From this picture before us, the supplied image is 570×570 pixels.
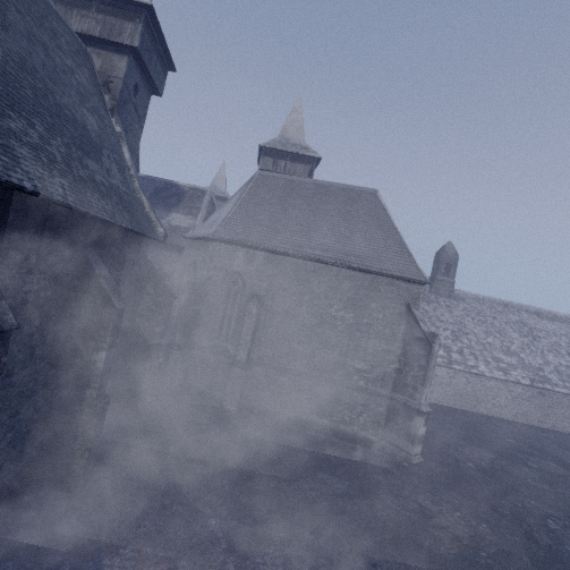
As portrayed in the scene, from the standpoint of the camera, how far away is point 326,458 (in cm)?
1467

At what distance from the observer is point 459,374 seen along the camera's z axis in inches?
1119

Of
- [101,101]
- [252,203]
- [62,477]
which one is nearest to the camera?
[62,477]

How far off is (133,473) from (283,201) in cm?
1392

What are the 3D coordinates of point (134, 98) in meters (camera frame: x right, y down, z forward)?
(-6.40, -7.93, 14.44)

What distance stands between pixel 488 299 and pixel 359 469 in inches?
1044

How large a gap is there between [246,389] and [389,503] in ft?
23.8

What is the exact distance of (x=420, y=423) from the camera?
15.5 m

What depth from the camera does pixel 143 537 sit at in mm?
8282

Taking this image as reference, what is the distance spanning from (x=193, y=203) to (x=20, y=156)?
1909 centimetres

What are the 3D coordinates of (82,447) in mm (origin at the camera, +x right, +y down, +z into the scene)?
(-5131, 4053, 8953)

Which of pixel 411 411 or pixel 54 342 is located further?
pixel 411 411

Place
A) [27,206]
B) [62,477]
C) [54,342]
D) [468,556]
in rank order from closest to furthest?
[27,206] → [54,342] → [62,477] → [468,556]

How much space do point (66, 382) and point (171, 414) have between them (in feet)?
22.3

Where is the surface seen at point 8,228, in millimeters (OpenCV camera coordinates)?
(-4863, -1001, 5936)

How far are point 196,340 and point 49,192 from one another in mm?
12052

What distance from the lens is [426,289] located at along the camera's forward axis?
1342 inches

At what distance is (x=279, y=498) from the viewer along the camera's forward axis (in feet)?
36.8

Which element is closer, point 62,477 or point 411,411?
point 62,477

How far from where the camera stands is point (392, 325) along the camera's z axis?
16.6 meters

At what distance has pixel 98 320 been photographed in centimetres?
892

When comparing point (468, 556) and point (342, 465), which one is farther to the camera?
point (342, 465)

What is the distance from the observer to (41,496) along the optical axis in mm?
8598
